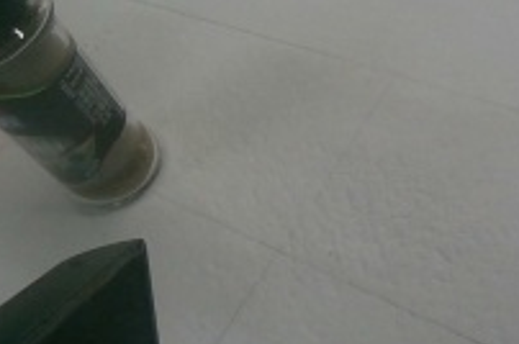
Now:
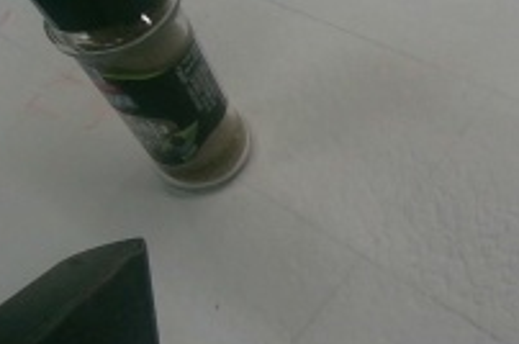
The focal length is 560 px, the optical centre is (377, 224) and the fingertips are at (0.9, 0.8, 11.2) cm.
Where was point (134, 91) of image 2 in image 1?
[19, 110]
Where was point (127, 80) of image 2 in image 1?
[8, 100]
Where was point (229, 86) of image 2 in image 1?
[131, 97]
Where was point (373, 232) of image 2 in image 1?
[288, 226]
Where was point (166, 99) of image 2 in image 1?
[55, 116]
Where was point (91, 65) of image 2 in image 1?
out of view
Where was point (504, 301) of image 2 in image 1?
[420, 277]
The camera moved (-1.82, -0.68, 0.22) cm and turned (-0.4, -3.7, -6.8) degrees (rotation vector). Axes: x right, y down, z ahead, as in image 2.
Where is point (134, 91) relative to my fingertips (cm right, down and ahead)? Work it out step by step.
In image 1: (19, 110)
Lens distortion: small
With the camera's turn undone = (19, 110) rotated by (0.4, 3.7, 6.8) degrees = (83, 72)
Shift in x = 83 − 134 = -51 px
Pixels from centre = 83 − 377 = -294 px
Depth = (focal length × move right − pixels from centre × move ahead) / shift = (560 × (-1.82) − (-294) × 0.22) / (-51) = (-1019.2 − (-64.68)) / (-51) = -954.52 / (-51) = 18.7 cm
Right of the camera = (x − centre x) × depth / focal length = (134 − 377) × 18.7 / 560 = -8.1 cm
Down from the camera = (y − centre y) × depth / focal length = (91 − 224) × 18.7 / 560 = -4.4 cm
Offset = (right, down, depth) − fingertips = (-8.1, -4.4, 18.7) − (0.9, 0.8, 11.2) = (-9.0, -5.2, 7.5) cm
Between the fingers? no
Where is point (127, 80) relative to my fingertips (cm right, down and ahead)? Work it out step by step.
In image 1: (8, 100)
Lens distortion: small
With the camera's turn undone = (8, 100) rotated by (0.4, 3.7, 6.8) degrees = (74, 61)
Shift in x = 74 − 127 = -53 px
Pixels from centre = 74 − 377 = -303 px
Depth = (focal length × move right − pixels from centre × move ahead) / shift = (560 × (-1.82) − (-303) × 0.22) / (-53) = (-1019.2 − (-66.66)) / (-53) = -952.54 / (-53) = 18.0 cm
Right of the camera = (x − centre x) × depth / focal length = (127 − 377) × 18.0 / 560 = -8.0 cm
Down from the camera = (y − centre y) × depth / focal length = (80 − 224) × 18.0 / 560 = -4.6 cm
Offset = (right, down, depth) − fingertips = (-8.0, -4.6, 18.0) − (0.9, 0.8, 11.2) = (-8.9, -5.4, 6.8) cm
Between the fingers? no
